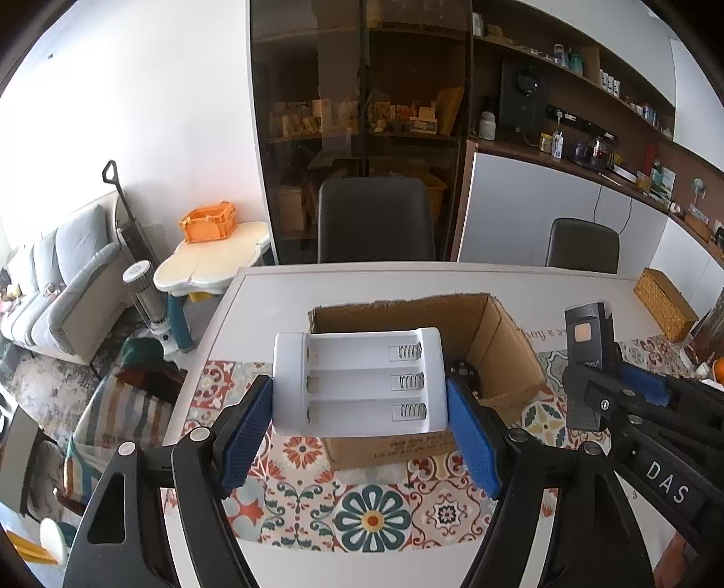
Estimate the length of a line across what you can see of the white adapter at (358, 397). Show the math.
True size: about 4.4 cm
Edge pixels: (356, 333), (360, 436)
Size in the image = sqrt((360 - 356)^2 + (436 - 333)^2) = 103 px
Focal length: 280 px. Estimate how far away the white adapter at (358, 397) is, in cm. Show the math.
Depth = focal length * true size / size in the image = 280 * 4.4 / 103 = 12.0 cm
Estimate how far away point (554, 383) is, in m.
0.390
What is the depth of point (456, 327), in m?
0.366
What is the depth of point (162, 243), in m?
1.557
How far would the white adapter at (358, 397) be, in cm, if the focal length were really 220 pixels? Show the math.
Depth = focal length * true size / size in the image = 220 * 4.4 / 103 = 9.4 cm
